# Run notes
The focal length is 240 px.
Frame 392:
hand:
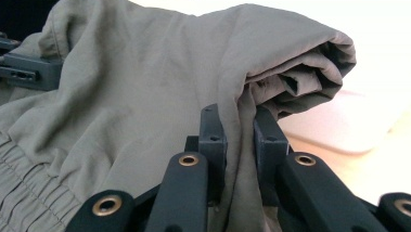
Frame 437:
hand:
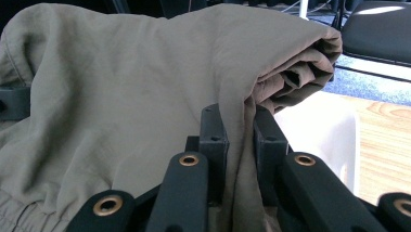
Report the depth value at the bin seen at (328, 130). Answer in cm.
27.8 centimetres.
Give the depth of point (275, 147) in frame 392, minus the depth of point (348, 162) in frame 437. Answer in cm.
-14.6 centimetres.
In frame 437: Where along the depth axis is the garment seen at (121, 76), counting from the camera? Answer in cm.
15.9 centimetres.
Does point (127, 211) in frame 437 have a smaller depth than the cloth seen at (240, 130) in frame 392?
Yes.
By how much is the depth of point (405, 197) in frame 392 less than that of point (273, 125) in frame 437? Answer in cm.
2.4 centimetres.
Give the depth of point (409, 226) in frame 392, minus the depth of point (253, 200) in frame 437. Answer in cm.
-2.5 centimetres.
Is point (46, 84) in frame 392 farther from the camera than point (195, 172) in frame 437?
Yes.
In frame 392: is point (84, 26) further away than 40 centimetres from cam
No.
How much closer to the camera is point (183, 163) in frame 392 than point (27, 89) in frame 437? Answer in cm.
9.9 centimetres.
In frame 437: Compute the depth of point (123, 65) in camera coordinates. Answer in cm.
16.2 centimetres.
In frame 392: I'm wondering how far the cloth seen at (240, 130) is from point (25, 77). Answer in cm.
18.0 centimetres.
